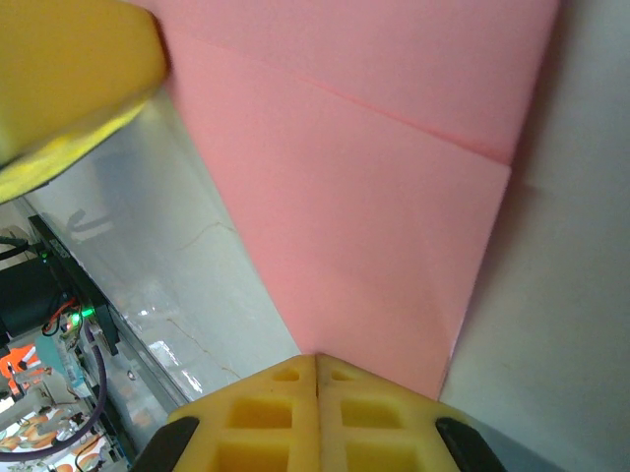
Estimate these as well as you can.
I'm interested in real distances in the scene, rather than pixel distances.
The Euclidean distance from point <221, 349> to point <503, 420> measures 0.11 m.
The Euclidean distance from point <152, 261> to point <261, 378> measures 0.11 m.
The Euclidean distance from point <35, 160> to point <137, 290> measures 0.15 m.
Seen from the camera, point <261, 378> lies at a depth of 0.08 m.
